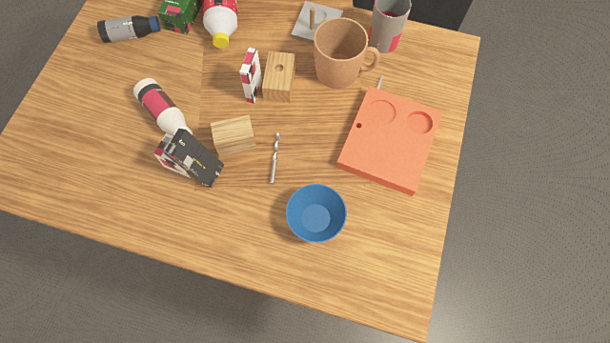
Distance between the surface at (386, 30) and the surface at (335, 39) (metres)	0.095
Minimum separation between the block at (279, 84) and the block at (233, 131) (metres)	0.066
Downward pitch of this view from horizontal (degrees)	68
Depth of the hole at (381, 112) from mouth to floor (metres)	0.004
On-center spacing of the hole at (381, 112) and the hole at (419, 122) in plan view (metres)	0.070
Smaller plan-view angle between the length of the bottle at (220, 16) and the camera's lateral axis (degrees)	85
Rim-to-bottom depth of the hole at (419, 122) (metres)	0.011
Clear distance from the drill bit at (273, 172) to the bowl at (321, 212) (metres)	0.058
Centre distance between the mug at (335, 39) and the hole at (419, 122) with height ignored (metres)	0.191
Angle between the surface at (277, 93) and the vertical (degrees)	2
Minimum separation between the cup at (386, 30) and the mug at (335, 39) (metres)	0.042
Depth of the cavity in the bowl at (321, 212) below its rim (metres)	0.033
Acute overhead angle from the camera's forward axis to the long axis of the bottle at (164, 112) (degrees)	41
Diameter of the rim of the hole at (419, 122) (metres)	0.047
